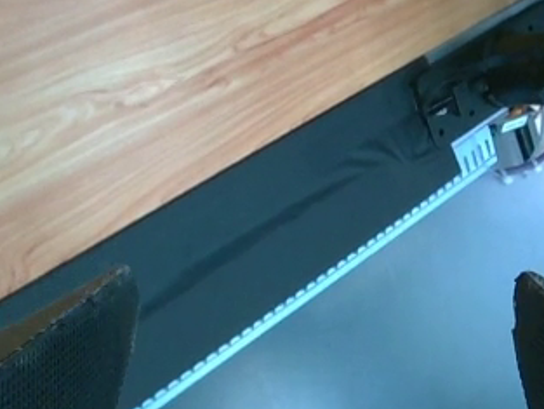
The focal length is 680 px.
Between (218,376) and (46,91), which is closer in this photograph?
(46,91)

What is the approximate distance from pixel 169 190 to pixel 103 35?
0.112m

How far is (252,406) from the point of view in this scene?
53.9 centimetres

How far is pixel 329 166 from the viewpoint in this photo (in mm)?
540

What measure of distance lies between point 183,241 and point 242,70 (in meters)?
0.129

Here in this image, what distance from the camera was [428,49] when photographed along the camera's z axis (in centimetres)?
57.6

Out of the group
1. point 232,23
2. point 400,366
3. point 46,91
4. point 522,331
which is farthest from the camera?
point 400,366

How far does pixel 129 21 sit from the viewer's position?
445mm

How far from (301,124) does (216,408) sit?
225 millimetres

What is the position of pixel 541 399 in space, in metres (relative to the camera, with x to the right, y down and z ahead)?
(0.051, 0.037, 0.126)

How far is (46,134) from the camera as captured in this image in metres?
0.432

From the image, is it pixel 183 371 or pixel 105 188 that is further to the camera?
pixel 183 371

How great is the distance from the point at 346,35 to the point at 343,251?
6.87 inches

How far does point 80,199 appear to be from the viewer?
0.450 m

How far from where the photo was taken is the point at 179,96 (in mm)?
471

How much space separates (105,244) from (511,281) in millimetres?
417

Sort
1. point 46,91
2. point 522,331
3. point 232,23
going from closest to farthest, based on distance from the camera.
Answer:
point 522,331, point 46,91, point 232,23

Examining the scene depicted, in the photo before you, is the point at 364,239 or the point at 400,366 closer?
the point at 364,239

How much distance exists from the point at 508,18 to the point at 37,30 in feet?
1.371

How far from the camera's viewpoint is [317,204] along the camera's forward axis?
539 millimetres

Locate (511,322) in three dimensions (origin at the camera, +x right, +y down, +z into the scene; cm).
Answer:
(24.8, 12.2, 68.6)

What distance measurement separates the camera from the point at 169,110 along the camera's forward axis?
1.540ft

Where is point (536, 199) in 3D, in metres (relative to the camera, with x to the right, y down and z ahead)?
(0.270, -0.005, 0.673)
